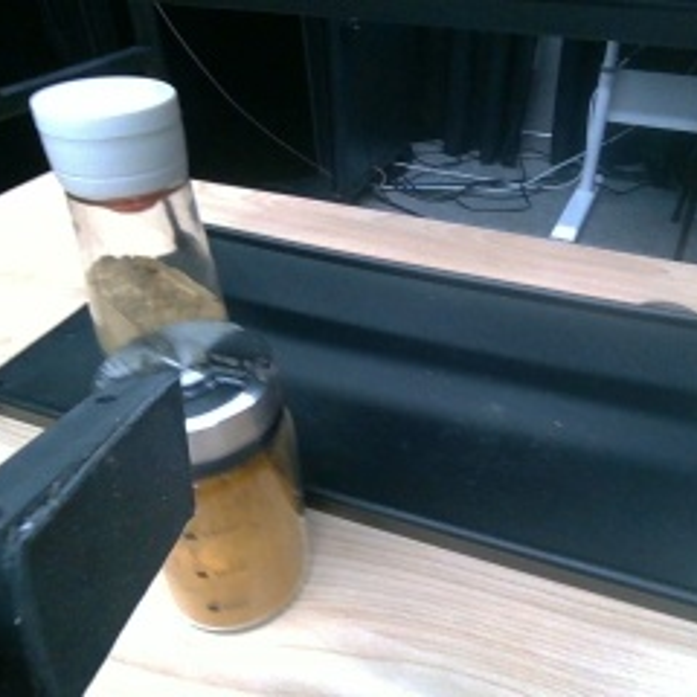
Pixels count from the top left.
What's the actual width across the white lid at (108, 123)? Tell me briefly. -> It's about 52 millimeters across.
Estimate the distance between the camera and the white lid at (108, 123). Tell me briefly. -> Maybe 240 millimeters.
